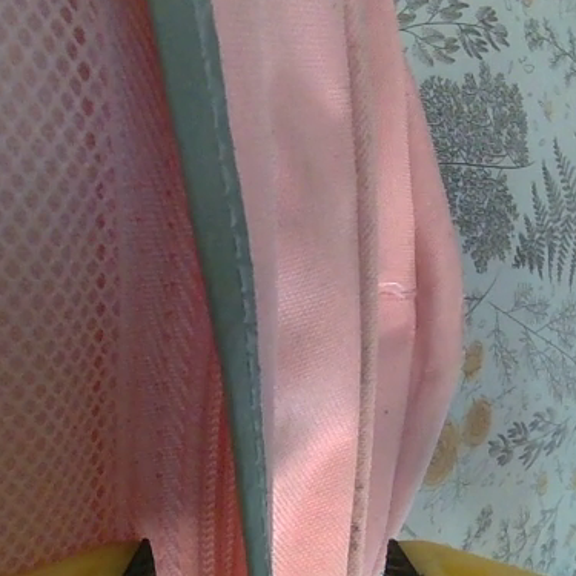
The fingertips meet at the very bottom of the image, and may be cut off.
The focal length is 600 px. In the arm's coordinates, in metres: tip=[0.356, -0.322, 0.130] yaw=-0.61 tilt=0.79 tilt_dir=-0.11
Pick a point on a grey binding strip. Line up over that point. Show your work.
Grey binding strip: at (182, 9)
Spot straight below the gripper: (271, 568)
Offset right in the image ≈ -0.015 m
Offset up in the image ≈ 0.079 m
Image right, in the arm's axes = (cos(yaw), sin(yaw)) = (cos(-0.61), sin(-0.61)) = (0.820, -0.573)
Image up, in the arm's axes = (-sin(yaw), cos(yaw)) = (0.573, 0.820)
Move = offset right × image right + offset up × image up = -0.015 × (0.820, -0.573) + 0.079 × (0.573, 0.820) = (0.033, 0.073) m
Goal = tip + move = (0.356, -0.322) + (0.033, 0.073) = (0.389, -0.249) m
Length of the move = √(0.033² + 0.073²) = 0.080 m
Lined up before the move (within 0.02 m)? 0.080 ≥ 0.02, so no
